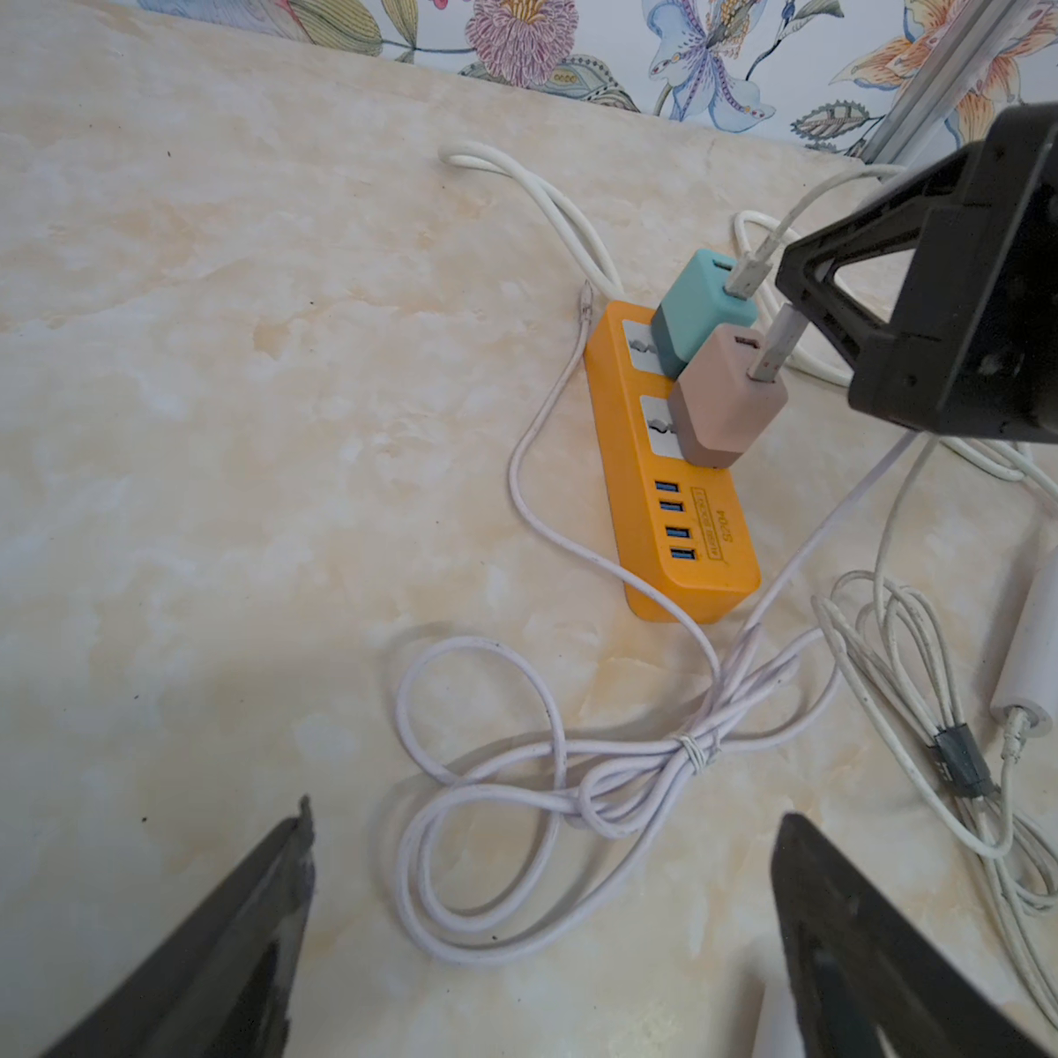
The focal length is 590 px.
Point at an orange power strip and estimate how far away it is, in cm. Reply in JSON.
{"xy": [681, 534], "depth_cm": 24.5}
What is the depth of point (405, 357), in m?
0.286
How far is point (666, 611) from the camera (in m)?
0.246
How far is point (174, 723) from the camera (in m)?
0.179
